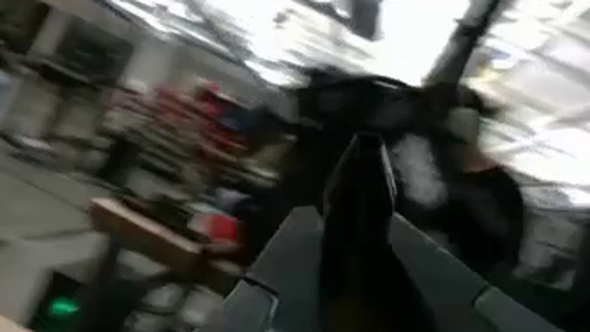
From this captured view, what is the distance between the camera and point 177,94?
530.4 cm

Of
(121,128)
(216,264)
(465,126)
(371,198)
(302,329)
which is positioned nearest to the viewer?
(302,329)

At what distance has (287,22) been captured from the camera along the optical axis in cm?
522.6

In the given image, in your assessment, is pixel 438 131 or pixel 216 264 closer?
pixel 438 131

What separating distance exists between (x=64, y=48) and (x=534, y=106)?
4.12 metres

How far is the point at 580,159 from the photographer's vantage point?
4304 millimetres

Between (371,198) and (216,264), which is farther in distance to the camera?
(216,264)

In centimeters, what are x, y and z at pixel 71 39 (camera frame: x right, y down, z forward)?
(-203.2, -115.2, 520.4)

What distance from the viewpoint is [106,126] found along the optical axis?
5259 millimetres

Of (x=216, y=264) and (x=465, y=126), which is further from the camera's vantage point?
(x=216, y=264)

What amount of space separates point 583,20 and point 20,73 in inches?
180.28

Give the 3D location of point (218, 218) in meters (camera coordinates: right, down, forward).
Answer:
(-0.211, 0.142, 1.593)

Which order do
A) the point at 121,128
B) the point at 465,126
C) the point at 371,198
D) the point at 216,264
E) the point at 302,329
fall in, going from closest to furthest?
the point at 302,329
the point at 371,198
the point at 465,126
the point at 216,264
the point at 121,128

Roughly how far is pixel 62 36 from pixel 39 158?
1.12 meters

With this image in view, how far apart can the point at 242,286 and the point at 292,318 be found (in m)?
0.01

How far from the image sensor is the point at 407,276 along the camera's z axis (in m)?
0.08

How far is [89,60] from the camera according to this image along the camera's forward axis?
5.23 metres

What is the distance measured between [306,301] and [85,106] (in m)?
5.54

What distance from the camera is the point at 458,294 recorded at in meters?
0.07

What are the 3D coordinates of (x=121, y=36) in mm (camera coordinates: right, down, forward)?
(-1604, -1201, 5270)

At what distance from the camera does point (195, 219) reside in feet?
5.58

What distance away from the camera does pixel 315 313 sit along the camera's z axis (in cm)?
6.7

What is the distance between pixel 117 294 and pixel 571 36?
327.4 centimetres
